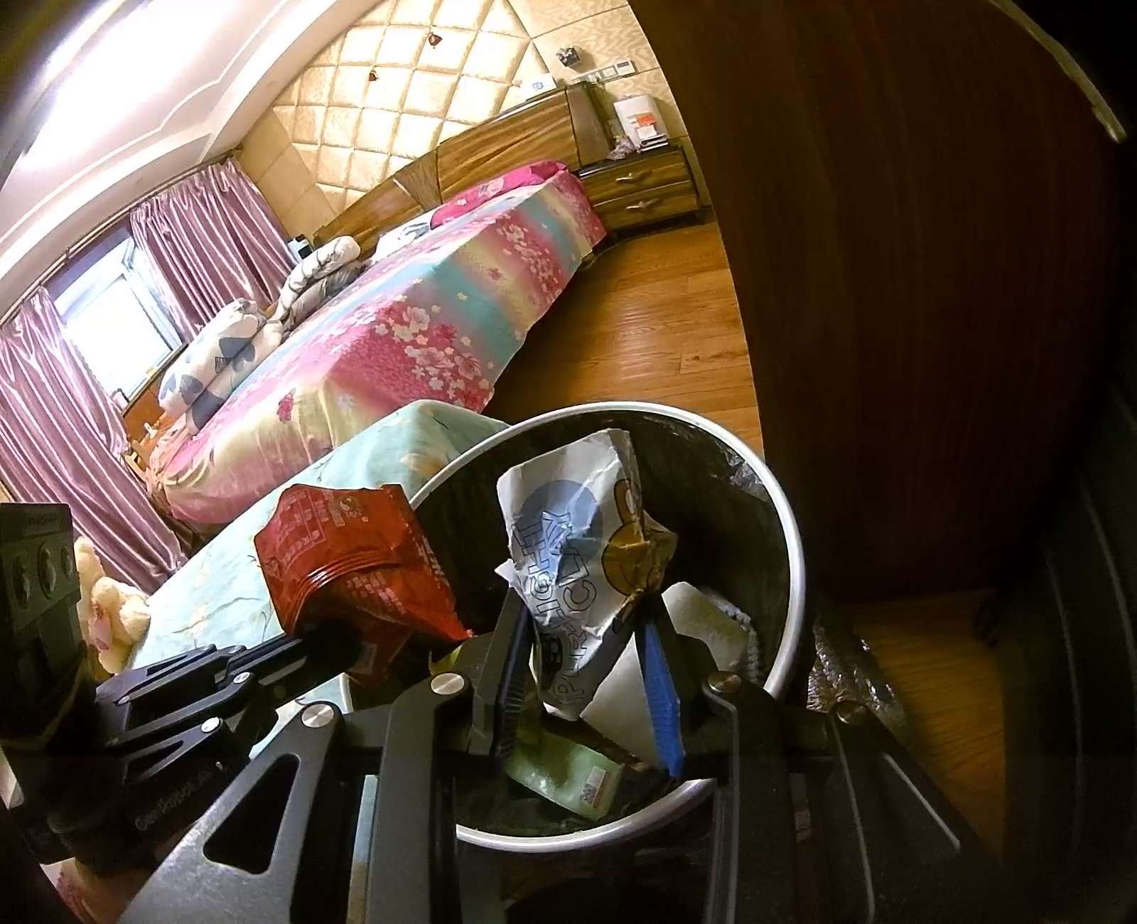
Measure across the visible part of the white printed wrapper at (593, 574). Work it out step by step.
Physical size ~ 5.4 cm
Edge pixels: (552, 451), (620, 652)
Size in the image = sqrt((620 - 552)**2 + (652 - 451)**2) = 212 px
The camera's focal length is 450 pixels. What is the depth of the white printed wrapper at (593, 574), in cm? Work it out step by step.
Depth = focal length * physical size / size in the image = 450 * 5.4 / 212 = 11.5 cm
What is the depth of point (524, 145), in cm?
171.8
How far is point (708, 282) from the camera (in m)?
1.33
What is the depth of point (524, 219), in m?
1.30
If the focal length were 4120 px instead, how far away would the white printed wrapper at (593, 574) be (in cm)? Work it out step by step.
Depth = focal length * physical size / size in the image = 4120 * 5.4 / 212 = 104.9 cm
